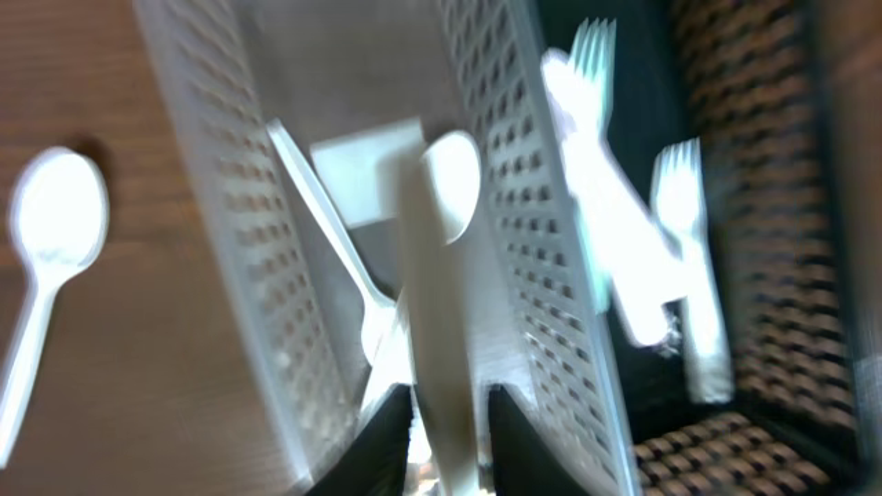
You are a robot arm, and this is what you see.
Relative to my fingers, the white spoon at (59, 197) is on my left.
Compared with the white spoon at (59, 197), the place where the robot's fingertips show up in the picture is lower.
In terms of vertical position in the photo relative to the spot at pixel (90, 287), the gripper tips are further down.
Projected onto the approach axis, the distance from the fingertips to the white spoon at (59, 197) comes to 130 millimetres.
